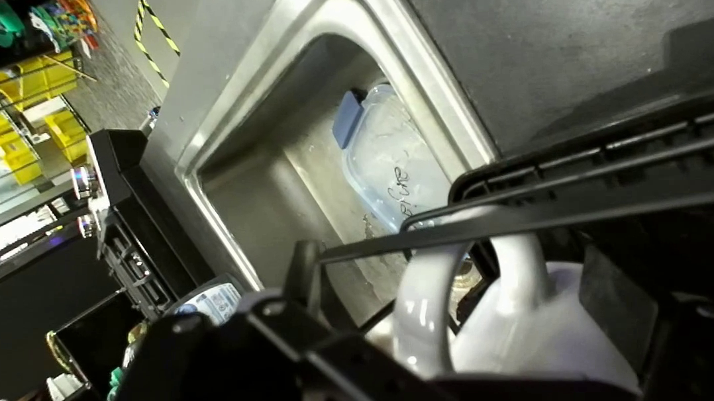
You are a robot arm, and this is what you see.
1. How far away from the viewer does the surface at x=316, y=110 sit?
About 593 mm.
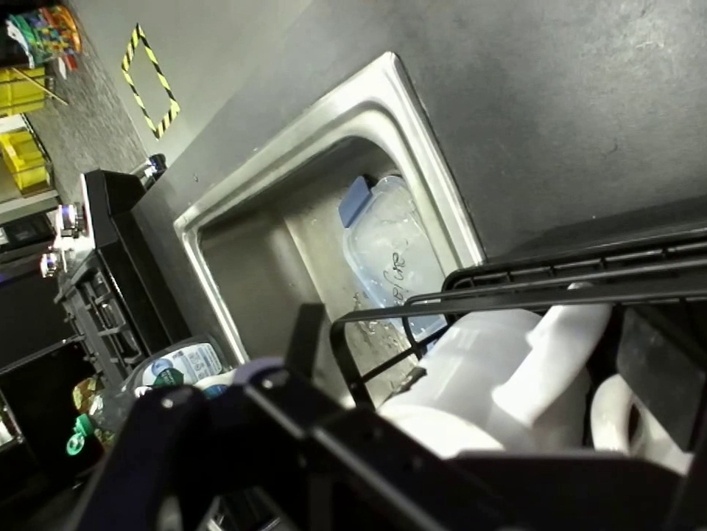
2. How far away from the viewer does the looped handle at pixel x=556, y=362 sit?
About 213 mm.
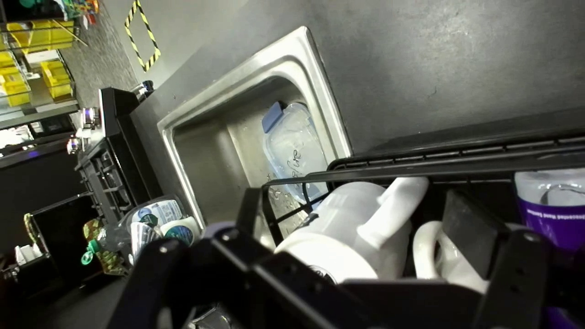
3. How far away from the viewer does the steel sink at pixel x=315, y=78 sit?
About 372 mm.
